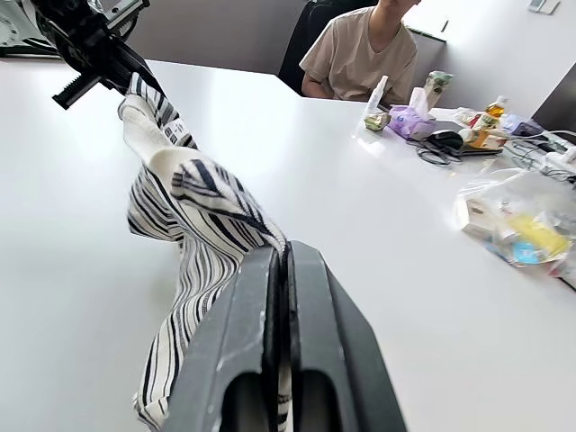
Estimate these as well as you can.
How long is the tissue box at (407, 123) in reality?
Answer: 14 centimeters
